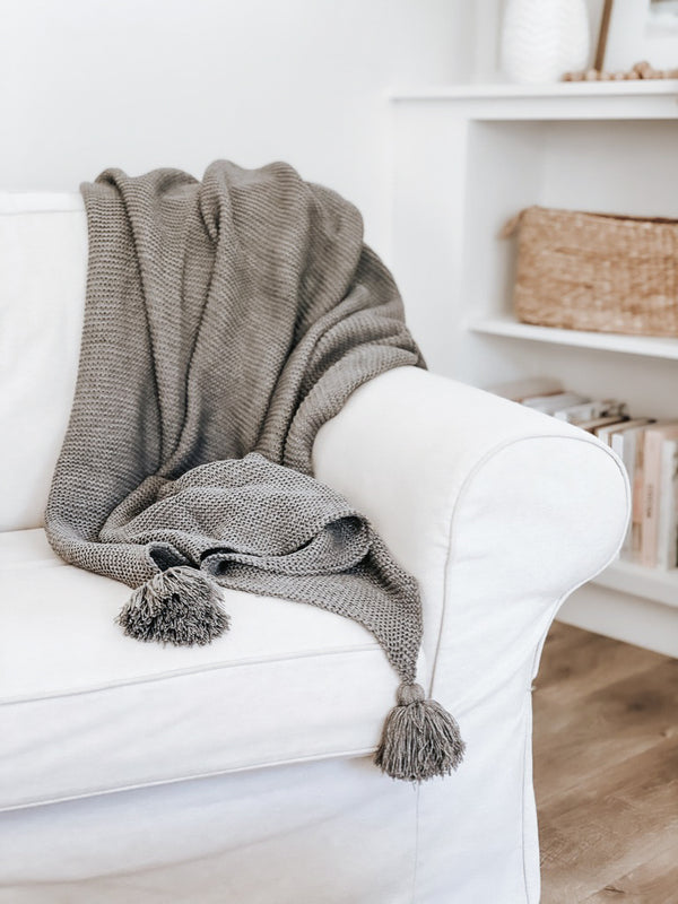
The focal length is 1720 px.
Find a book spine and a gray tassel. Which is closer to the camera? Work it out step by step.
Book spine: at (650, 496), depth ≈ 271.0 cm
Gray tassel: at (175, 609), depth ≈ 179.7 cm
Depths: 179.7 < 271.0
Answer: gray tassel
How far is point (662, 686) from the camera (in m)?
2.660
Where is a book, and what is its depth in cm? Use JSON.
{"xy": [635, 477], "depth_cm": 272.7}
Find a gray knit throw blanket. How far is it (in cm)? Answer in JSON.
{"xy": [235, 418], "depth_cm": 225.6}
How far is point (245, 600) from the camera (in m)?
1.880
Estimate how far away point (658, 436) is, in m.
2.686
